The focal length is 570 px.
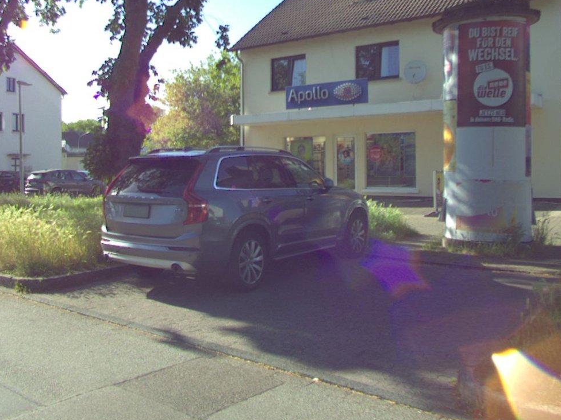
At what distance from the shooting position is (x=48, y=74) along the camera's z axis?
136 feet

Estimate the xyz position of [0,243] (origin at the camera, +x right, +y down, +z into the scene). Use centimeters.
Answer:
(-408, 49, 798)

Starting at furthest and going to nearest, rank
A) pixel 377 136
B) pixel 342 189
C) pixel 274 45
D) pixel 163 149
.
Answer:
1. pixel 274 45
2. pixel 377 136
3. pixel 342 189
4. pixel 163 149

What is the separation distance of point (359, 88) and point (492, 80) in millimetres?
9627

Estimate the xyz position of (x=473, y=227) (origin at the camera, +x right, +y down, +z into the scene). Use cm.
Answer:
(312, 25, 999)

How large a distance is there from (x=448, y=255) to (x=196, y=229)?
4604mm

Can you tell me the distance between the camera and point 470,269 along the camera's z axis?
8476 millimetres

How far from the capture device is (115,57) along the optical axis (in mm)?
9394

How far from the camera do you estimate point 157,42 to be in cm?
1038

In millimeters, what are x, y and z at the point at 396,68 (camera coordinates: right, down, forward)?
(4006, -4826, 20447)

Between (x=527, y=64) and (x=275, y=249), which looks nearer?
(x=275, y=249)

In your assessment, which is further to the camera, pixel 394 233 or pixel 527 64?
pixel 394 233

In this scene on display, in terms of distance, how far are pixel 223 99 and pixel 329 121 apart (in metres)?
34.1

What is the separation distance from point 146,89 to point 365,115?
11.7 m

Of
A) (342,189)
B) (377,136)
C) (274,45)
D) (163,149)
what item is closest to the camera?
(163,149)

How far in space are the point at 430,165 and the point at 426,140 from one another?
2.64 ft

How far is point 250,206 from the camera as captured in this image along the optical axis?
6932mm

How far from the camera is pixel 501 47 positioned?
9588 millimetres

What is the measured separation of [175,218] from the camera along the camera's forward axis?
6.37m

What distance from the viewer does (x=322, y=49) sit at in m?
21.3

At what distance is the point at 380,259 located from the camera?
9.13 meters

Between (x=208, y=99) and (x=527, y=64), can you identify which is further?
(x=208, y=99)

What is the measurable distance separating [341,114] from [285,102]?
210 cm
